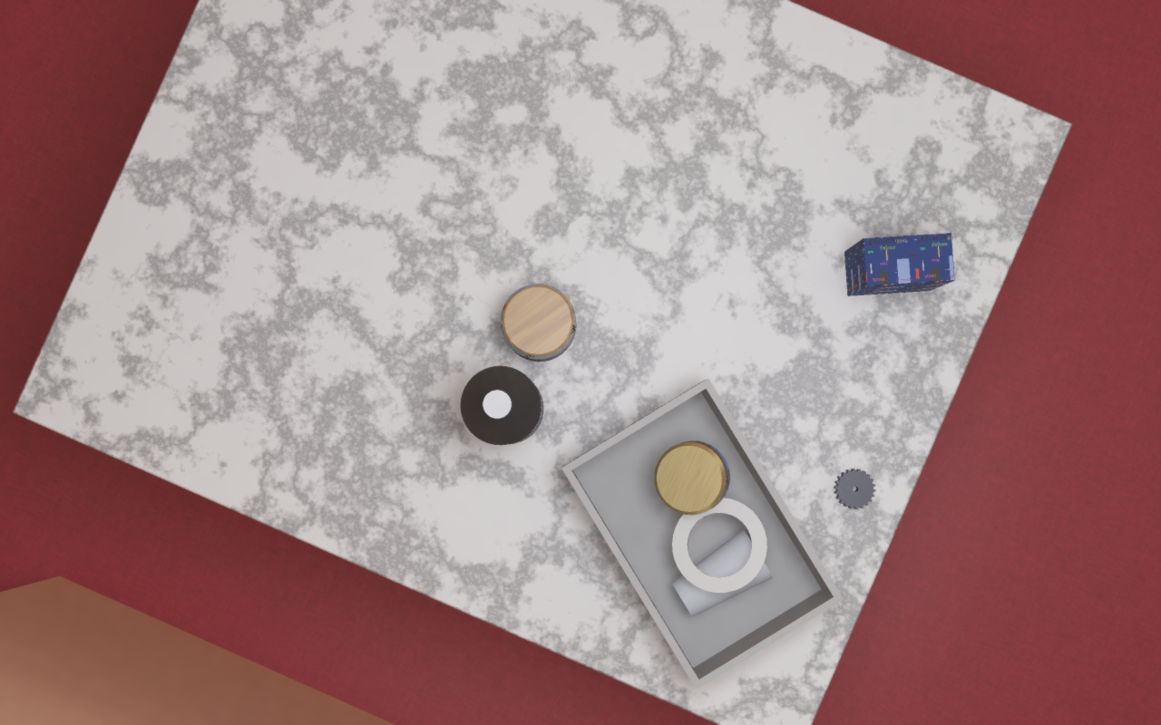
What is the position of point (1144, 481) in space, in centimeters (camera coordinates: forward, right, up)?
(311.8, 88.2, -18.7)

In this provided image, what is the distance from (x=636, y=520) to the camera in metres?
2.424

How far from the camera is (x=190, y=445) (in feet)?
7.975

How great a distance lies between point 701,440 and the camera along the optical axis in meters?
2.428

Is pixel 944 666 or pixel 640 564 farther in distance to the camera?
pixel 944 666

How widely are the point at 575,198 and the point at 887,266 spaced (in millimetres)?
404

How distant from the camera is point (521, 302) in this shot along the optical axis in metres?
2.333

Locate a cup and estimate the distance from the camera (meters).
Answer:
[720,567], 2.362 meters

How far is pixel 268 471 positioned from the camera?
2.430 m

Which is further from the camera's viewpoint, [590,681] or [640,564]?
[590,681]

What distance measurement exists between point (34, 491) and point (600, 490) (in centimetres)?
111.9

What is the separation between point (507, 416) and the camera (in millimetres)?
2147

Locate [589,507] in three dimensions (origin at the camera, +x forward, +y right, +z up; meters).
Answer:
(2.308, 0.010, -0.168)

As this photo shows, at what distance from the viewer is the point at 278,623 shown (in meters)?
3.111

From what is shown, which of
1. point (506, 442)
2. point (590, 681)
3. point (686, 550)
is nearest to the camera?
point (506, 442)

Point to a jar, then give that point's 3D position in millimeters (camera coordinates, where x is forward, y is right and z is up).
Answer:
[538,323], at (2332, -49, 46)

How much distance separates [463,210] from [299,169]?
207 millimetres

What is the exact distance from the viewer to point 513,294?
2352 mm

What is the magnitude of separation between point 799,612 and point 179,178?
91.8 cm
